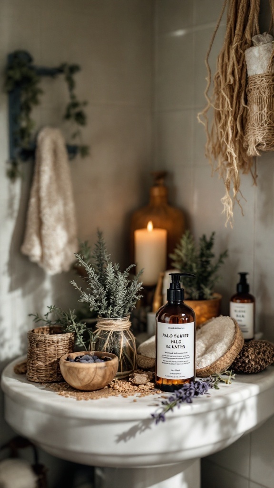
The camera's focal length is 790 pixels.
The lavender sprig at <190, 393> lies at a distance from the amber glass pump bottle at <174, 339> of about 9 cm.
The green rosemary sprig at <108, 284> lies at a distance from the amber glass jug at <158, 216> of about 40 cm.
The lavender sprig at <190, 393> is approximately 3 cm in width.
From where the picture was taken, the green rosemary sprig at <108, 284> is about 139 cm away.
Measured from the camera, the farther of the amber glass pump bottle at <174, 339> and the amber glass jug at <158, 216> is the amber glass jug.
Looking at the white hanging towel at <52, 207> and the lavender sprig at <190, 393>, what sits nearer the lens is the lavender sprig.
